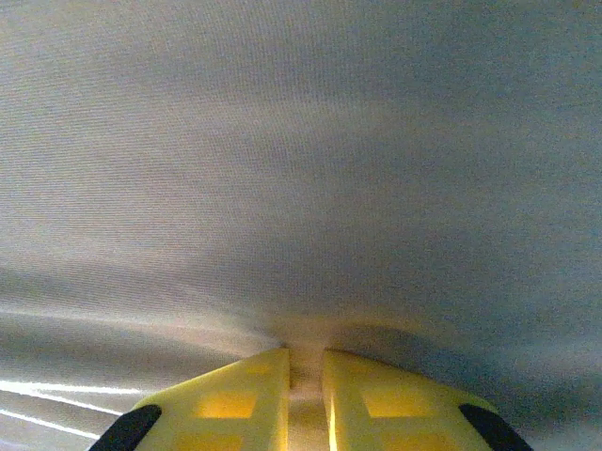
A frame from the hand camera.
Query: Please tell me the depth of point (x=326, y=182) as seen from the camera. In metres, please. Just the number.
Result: 0.065
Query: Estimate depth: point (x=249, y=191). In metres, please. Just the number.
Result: 0.070
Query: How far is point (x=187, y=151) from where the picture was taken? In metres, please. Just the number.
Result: 0.068
